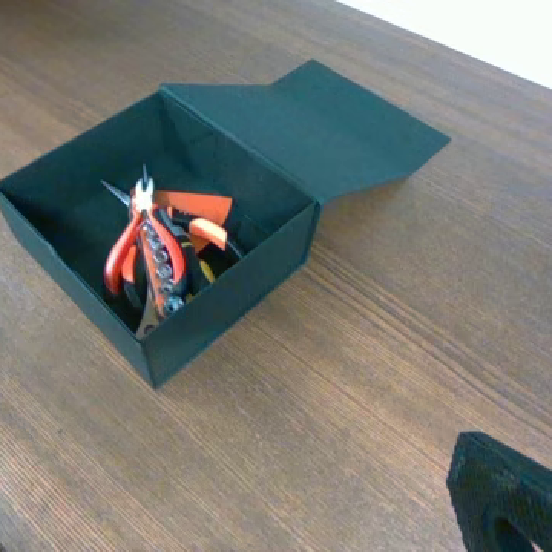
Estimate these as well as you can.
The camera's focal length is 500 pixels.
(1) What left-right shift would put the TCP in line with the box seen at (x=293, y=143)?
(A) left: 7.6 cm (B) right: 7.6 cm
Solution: B
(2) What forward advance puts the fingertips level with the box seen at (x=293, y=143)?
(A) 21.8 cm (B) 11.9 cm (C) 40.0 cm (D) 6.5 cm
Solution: C
